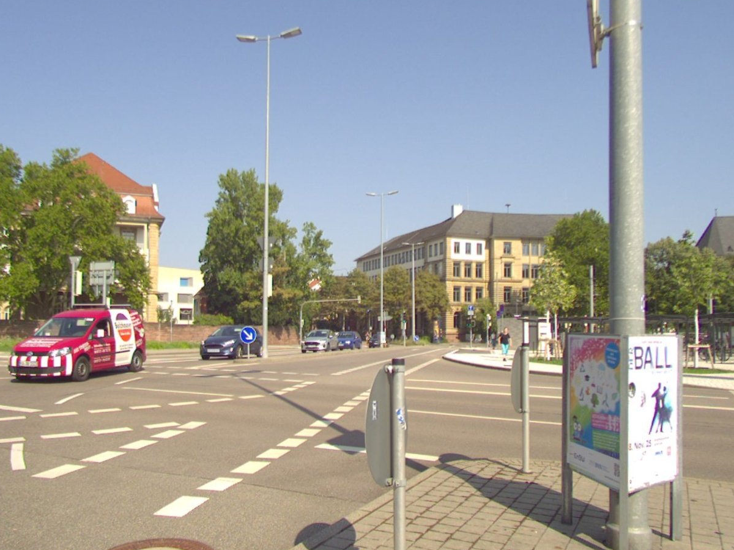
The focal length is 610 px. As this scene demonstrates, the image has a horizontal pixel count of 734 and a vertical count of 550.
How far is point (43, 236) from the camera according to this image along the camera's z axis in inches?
2029

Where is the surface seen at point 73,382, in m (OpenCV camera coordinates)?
(-7.21, 2.57, 14.18)

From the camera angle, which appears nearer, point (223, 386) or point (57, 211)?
point (223, 386)

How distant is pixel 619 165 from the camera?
3865mm

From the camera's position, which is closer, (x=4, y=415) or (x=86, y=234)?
(x=4, y=415)

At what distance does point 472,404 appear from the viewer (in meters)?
11.0

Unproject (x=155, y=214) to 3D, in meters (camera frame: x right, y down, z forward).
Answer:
(-26.61, -7.34, 74.75)

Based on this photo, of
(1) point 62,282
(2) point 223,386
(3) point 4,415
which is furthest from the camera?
(1) point 62,282

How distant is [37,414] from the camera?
9.28m

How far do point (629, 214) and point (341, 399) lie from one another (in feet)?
26.9

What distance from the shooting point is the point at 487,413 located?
391 inches

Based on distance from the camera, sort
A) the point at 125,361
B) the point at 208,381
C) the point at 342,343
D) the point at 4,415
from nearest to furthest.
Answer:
the point at 4,415 → the point at 208,381 → the point at 125,361 → the point at 342,343

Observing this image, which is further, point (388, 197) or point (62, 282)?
point (62, 282)

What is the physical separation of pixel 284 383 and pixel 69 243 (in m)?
50.3

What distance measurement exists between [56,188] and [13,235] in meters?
7.14

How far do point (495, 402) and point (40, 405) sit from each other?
818cm

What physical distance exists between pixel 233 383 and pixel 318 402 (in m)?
4.08

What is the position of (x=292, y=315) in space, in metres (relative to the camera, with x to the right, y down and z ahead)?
(-9.80, 5.13, 78.16)

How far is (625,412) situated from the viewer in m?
10.4

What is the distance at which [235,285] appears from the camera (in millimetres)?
77850

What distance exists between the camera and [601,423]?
29.9 feet

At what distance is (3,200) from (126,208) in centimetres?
1192

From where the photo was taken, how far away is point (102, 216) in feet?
186
